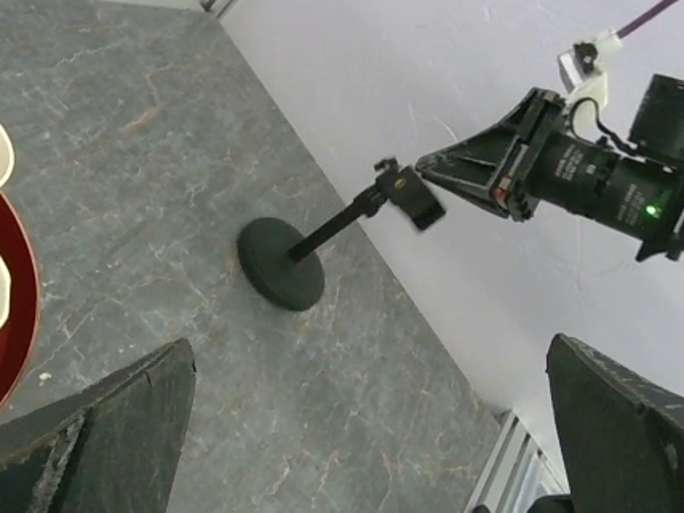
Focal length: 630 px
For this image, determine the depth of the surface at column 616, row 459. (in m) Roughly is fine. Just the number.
0.10

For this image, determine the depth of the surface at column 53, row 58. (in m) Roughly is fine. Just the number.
0.61

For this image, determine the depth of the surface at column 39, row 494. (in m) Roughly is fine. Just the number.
0.08

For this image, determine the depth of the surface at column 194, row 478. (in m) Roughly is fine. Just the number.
0.48

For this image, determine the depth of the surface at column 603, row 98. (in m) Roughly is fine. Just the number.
0.51

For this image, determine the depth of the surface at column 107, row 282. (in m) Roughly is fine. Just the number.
0.52

